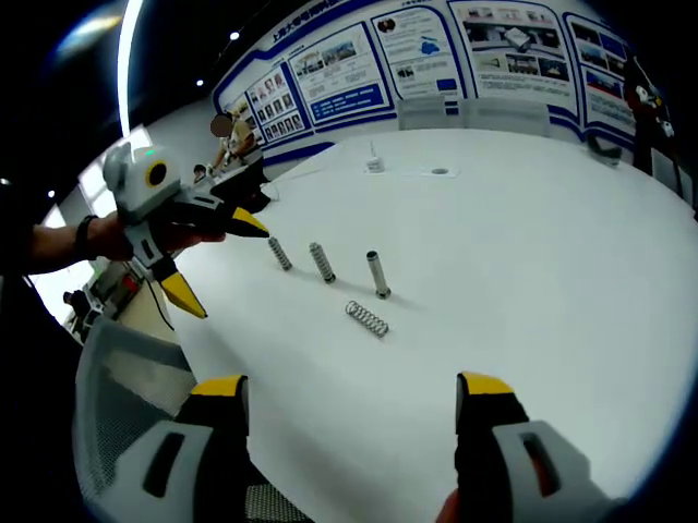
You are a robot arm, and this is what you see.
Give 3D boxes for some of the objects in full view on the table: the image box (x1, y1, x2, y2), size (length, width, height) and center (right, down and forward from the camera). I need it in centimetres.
metal cylindrical pin: [366, 251, 392, 300], [1.3, 1.2, 5.6], [3.1, 1.6, 23.7] cm

